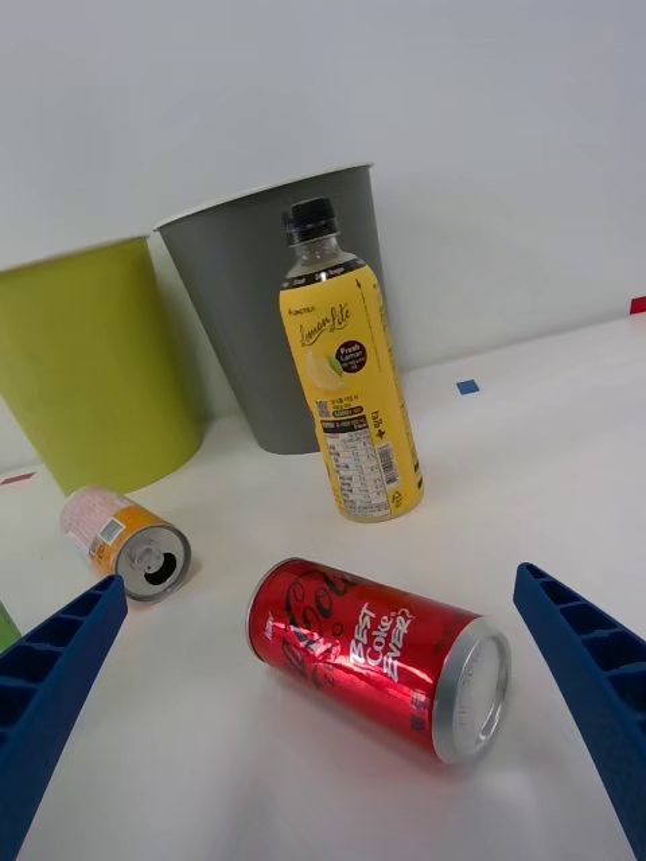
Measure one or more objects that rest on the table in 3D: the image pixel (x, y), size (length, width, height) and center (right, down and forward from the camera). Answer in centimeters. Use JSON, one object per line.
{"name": "red soda can", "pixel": [431, 673], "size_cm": [10.5, 4.3, 5.4], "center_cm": [1.7, 9.6, 21.9]}

